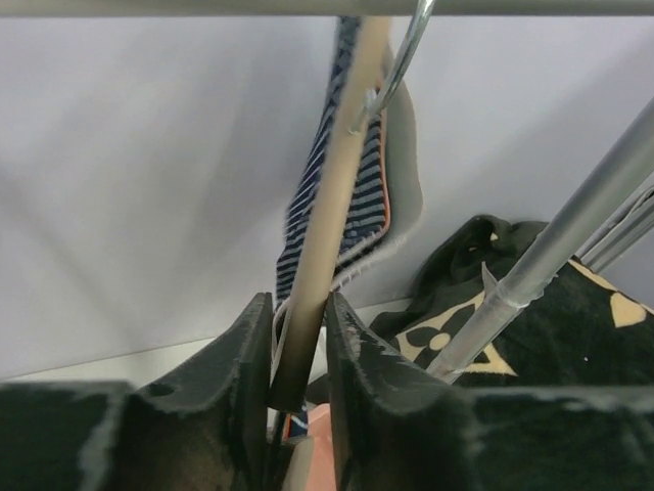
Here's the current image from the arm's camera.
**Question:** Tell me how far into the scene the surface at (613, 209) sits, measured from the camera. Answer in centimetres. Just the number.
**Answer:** 21.8

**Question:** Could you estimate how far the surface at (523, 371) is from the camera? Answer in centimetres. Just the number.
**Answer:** 46.7

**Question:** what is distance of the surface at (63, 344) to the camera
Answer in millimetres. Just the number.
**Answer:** 499

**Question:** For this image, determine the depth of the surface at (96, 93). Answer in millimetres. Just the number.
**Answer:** 296

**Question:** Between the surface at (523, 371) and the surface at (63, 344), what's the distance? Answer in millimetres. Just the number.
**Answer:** 514

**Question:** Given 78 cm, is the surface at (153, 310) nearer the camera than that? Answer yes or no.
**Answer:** Yes

